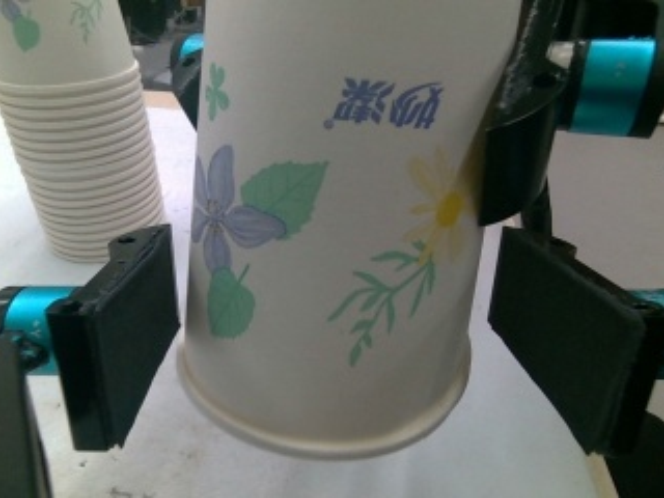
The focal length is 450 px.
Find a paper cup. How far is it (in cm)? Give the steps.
Pixel: (335, 233)
Edge pixels: (195, 211), (480, 235)
Size in pixels = √((480 − 195)² + (235 − 211)²) = 286 px
Actual size ≈ 5.3 cm
Distance = focal length × actual size ÷ size in pixels = 450 × 5.3 ÷ 286 = 8.3 cm
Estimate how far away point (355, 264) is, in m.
0.081
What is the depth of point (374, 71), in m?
0.068
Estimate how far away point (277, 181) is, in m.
0.075
